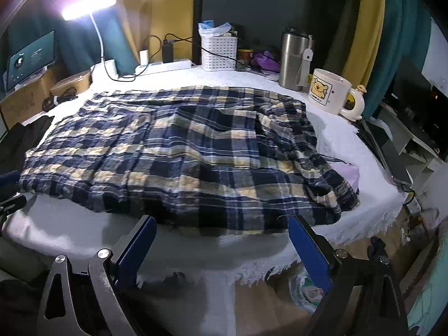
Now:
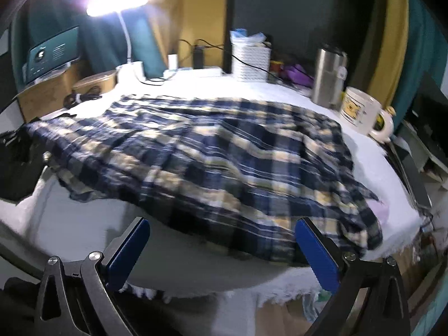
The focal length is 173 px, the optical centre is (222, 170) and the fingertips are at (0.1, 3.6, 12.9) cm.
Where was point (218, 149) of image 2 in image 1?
[175, 138]
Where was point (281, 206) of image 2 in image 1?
[245, 177]
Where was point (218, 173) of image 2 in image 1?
[179, 160]
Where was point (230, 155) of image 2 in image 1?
[188, 141]
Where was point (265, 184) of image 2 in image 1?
[226, 161]
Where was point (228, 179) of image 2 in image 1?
[188, 163]
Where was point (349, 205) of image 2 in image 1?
[311, 171]
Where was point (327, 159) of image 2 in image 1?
[281, 131]
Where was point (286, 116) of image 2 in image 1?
[246, 99]
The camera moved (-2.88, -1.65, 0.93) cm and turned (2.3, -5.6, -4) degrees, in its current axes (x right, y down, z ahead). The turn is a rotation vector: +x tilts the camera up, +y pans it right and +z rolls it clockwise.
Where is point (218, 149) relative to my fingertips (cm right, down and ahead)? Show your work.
Match in image 1: (175, 138)
Lens distortion: too large to triangulate
Depth by eye ≈ 16.5 cm
Right of the camera = (x - centre x) · depth / focal length = (218 - 222) · 16.5 / 173 = -0.4 cm
Down from the camera = (y - centre y) · depth / focal length = (149 - 170) · 16.5 / 173 = -2.0 cm
Offset = (right, down, depth) - fingertips = (-0.4, -2.0, 16.5) - (0.1, 3.6, 12.9) = (-0.5, -5.6, 3.6) cm
If I closed now, would that point be between the fingertips? no
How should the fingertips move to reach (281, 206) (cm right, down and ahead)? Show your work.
Match in image 1: (245, 177)
Lens distortion: too large to triangulate
Depth by eye ≈ 14.0 cm
Right of the camera ≈ 5.1 cm
Down from the camera ≈ 3.1 cm
Offset = (right, down, depth) - fingertips = (5.1, 3.1, 14.0) - (0.1, 3.6, 12.9) = (5.0, -0.5, 1.1) cm
If I closed now, would that point be between the fingertips? maybe
